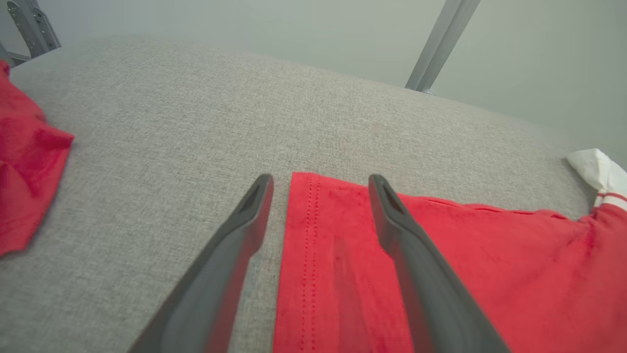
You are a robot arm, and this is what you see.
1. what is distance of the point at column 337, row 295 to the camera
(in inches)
4.7 inches
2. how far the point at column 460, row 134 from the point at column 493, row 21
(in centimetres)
44.6 centimetres
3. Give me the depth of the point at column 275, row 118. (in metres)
0.204 metres
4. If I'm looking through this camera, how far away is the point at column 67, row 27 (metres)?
0.601 metres
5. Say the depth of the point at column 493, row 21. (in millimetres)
494 millimetres
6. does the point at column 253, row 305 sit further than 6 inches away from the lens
no
